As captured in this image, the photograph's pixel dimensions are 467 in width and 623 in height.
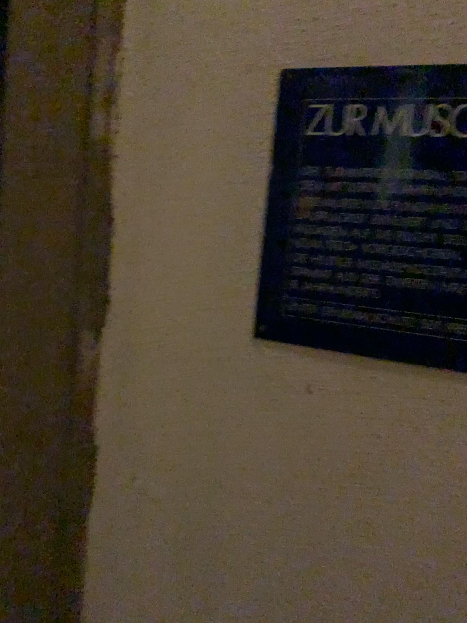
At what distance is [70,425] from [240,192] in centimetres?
38

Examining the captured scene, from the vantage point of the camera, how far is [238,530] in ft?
1.94

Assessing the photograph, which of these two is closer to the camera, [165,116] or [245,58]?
[245,58]

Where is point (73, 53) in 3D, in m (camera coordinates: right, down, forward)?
(-0.20, -0.32, 0.65)

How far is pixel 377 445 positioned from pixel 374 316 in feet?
0.43

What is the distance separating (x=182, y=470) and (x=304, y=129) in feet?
1.32

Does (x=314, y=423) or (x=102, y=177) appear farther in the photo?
(x=102, y=177)

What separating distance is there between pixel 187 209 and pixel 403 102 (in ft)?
0.81

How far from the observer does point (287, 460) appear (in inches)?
22.2

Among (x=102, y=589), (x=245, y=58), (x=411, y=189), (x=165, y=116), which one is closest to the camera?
(x=411, y=189)

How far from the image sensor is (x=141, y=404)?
0.63 metres

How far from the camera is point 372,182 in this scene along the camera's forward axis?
0.51m

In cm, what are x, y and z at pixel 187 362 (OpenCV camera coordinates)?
(-5, 7, 60)

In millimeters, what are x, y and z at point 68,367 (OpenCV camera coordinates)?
(-222, 85, 703)

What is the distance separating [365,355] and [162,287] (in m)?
0.24

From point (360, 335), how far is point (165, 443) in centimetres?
26

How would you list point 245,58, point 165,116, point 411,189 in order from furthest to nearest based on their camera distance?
point 165,116 → point 245,58 → point 411,189

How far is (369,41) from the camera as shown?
0.51 metres

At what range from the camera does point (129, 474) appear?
2.12 feet

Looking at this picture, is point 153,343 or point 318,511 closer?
point 318,511

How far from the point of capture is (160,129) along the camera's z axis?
593 mm

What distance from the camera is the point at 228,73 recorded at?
21.8 inches

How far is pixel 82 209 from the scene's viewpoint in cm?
65
